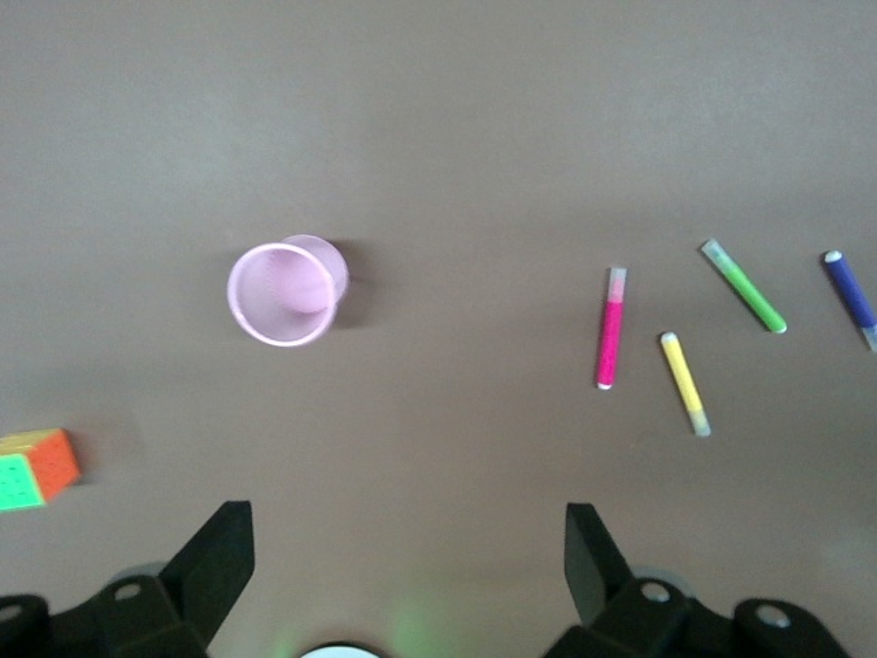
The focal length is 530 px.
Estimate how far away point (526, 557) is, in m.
0.643
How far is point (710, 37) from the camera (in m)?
0.490
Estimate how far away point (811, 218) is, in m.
0.540
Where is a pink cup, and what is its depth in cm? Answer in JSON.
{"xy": [284, 292], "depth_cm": 53.8}
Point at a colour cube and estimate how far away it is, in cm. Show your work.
Location: (37, 470)
Endpoints: (33, 430), (41, 504)
Size in pixels = √((41 - 33)² + (504 - 430)²) = 74 px
Actual size ≈ 8.1 cm
Depth = focal length · actual size / size in pixels = 530 · 8.1 / 74 = 58.0 cm
